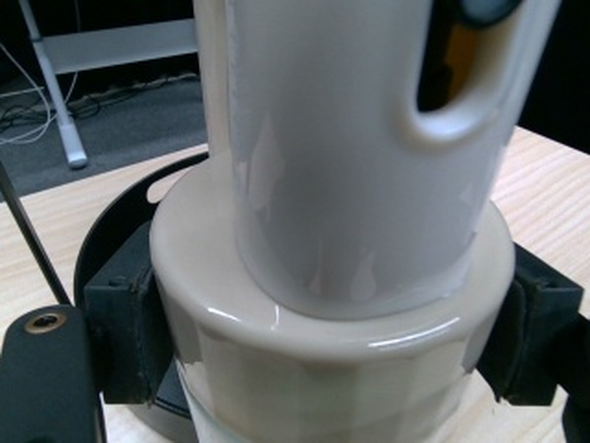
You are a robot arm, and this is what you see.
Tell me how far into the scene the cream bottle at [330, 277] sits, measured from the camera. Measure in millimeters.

58mm

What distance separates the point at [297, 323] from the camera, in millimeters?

61mm

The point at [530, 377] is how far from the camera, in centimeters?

7.7cm

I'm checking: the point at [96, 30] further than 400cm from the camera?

no

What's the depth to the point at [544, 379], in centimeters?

7.7cm

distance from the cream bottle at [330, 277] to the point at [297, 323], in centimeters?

0.9cm

